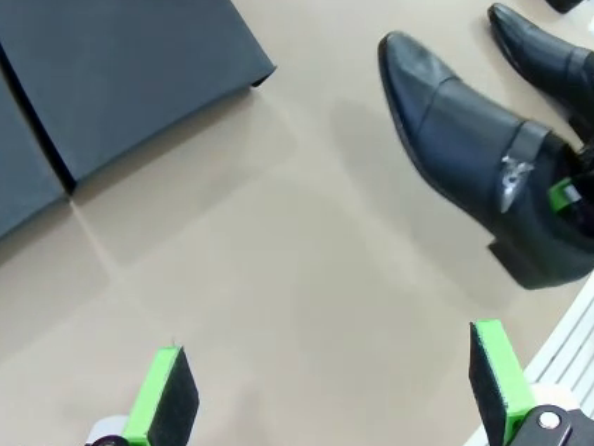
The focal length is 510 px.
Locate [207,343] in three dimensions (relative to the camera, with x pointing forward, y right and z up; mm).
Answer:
(426, -77, -104)

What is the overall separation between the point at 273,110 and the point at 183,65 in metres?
0.123

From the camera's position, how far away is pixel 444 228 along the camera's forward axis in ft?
1.743

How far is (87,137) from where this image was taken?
0.388m

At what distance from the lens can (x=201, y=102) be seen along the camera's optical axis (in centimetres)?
43.4

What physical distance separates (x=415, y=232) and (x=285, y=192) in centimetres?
14.3

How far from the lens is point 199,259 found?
1.475 feet

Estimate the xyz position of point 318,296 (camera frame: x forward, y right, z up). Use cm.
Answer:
(46.8, 2.0, -6.8)

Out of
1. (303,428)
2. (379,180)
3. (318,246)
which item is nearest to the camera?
(303,428)

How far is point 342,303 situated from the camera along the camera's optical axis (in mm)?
471

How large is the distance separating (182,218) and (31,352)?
0.181 m

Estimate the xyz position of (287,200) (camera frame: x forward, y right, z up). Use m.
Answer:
(0.494, -0.009, 0.022)

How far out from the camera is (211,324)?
433mm

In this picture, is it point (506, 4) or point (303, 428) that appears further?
point (506, 4)

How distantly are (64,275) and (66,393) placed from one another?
0.101 metres

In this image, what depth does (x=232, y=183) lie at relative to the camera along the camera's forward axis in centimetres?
48.4

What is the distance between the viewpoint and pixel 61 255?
0.416 m

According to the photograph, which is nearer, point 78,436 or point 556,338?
point 78,436

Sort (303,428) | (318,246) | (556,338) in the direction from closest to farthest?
1. (303,428)
2. (318,246)
3. (556,338)

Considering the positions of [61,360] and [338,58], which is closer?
[61,360]

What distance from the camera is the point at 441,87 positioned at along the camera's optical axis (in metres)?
0.404

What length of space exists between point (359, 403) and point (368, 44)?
0.413 m

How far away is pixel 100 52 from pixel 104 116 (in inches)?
2.29
